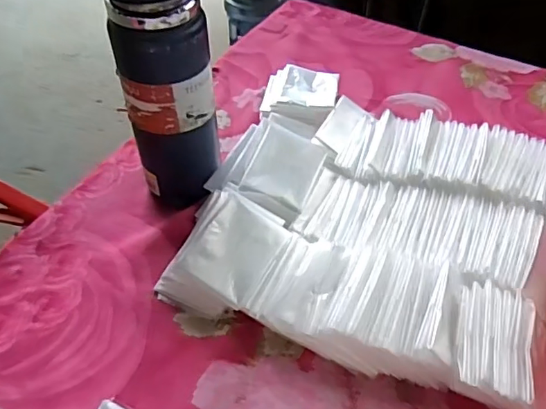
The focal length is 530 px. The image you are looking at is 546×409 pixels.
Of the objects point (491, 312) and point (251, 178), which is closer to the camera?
point (491, 312)

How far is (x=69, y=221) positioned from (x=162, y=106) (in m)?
0.163

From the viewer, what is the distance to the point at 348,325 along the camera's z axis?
39.2 centimetres

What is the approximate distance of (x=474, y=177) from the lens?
475 mm

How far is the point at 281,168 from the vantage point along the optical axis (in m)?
0.496

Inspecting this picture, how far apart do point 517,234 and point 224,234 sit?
0.810 ft

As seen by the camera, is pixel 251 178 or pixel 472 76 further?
pixel 472 76

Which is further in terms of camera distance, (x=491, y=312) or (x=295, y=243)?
(x=295, y=243)

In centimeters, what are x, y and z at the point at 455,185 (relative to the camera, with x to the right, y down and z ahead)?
(16.6, -1.7, 47.6)

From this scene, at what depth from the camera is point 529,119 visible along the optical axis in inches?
24.01

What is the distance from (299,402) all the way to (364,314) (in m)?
0.083

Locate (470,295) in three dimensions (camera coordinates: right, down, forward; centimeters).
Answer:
(15.4, 7.1, 40.2)

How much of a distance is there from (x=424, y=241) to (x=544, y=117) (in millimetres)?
284

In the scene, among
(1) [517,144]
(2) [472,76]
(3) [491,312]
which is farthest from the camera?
(2) [472,76]

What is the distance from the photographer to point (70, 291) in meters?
0.463

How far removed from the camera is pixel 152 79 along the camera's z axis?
1.379ft

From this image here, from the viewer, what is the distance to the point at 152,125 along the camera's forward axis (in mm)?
461

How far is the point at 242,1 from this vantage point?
1512 mm

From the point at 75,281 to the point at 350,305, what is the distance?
0.245 meters

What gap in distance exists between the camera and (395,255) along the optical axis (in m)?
0.426

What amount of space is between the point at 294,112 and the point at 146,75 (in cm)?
18.1

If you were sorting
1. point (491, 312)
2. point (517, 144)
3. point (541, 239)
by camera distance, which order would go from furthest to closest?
point (517, 144)
point (541, 239)
point (491, 312)

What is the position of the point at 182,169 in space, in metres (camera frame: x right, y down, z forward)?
(-0.085, -0.033, 0.500)
